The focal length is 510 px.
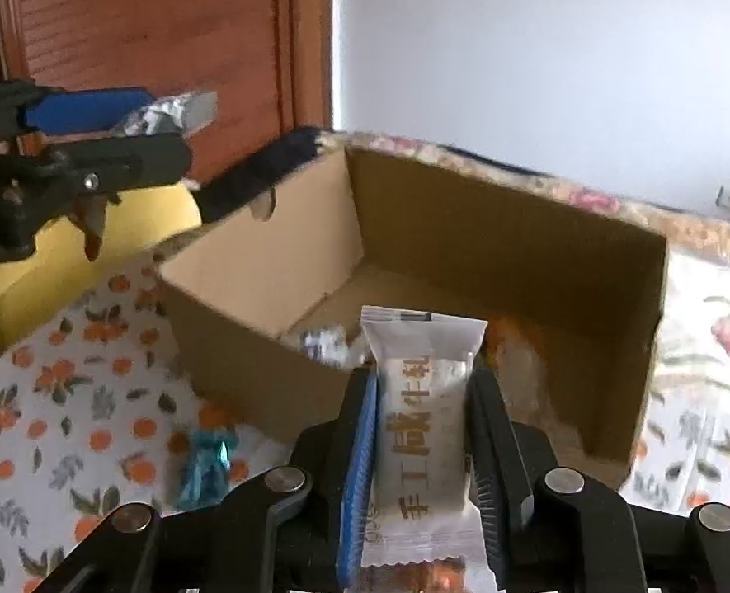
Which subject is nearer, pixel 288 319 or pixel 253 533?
pixel 253 533

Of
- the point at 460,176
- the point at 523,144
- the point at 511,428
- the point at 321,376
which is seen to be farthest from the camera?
the point at 523,144

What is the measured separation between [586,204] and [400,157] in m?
0.853

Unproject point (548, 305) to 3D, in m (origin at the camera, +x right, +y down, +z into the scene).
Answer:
(0.162, 0.010, 0.432)

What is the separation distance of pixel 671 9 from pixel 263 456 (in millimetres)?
1880

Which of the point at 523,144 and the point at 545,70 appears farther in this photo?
the point at 523,144

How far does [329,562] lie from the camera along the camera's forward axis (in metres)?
0.070

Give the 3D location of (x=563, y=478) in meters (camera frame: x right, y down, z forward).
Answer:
(0.033, 0.031, 0.077)

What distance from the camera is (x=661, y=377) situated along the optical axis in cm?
71.8

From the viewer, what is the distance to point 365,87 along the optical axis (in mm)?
2217

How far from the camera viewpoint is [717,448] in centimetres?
32.3

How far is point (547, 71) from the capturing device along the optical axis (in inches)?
68.47

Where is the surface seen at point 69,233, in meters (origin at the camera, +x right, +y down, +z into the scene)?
(-0.444, -0.082, 0.664)

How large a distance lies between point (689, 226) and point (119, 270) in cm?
116.4

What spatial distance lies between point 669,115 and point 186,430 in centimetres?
190.8

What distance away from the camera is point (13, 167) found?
12.0 cm

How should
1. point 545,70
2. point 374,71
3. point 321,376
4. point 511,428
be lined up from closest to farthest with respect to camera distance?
point 511,428 → point 321,376 → point 545,70 → point 374,71

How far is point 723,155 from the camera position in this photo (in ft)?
4.978

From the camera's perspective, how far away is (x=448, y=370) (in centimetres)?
11.6

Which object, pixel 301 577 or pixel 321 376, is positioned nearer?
pixel 301 577

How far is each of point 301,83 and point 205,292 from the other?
1.035 meters

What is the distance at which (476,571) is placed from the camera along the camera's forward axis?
0.278m

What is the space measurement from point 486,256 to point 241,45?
881mm
